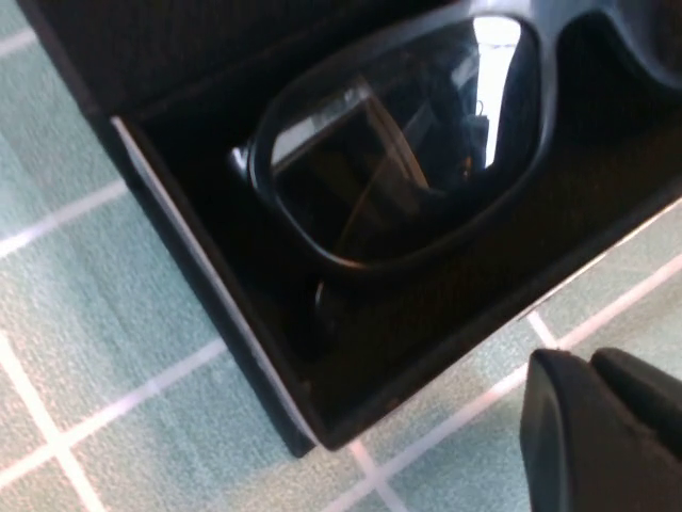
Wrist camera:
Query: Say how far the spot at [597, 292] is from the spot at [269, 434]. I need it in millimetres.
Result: 75
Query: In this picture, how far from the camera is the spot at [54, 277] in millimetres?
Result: 129
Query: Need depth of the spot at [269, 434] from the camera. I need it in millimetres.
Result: 126
